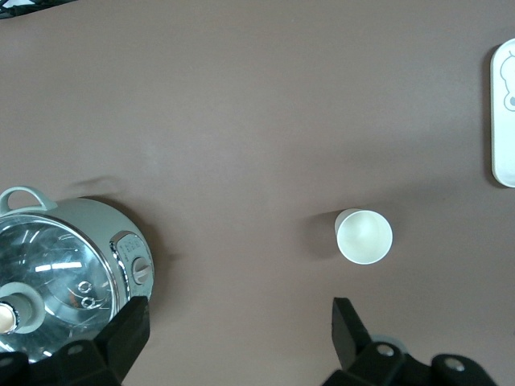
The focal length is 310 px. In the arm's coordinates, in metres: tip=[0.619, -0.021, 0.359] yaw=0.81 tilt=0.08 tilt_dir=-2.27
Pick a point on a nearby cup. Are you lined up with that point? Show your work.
Nearby cup: at (364, 236)
Going straight down, the gripper lands at: (271, 212)
Gap right in the image ≈ 0.139 m
Gap up in the image ≈ -0.028 m
Image right, in the arm's axes = (cos(yaw), sin(yaw)) = (cos(0.81), sin(0.81)) = (0.689, 0.724)
Image up, in the arm's axes = (-sin(yaw), cos(yaw)) = (-0.724, 0.689)
Move = gap right × image right + gap up × image up = 0.139 × (0.689, 0.724) + (-0.028) × (-0.724, 0.689) = (0.116, 0.081) m
Goal = tip + move = (0.619, -0.021) + (0.116, 0.081) = (0.735, 0.060) m
Length of the move = √(0.116² + 0.081²) = 0.141 m
Lined up (within 0.02 m)? 0.141 ≥ 0.02, so no
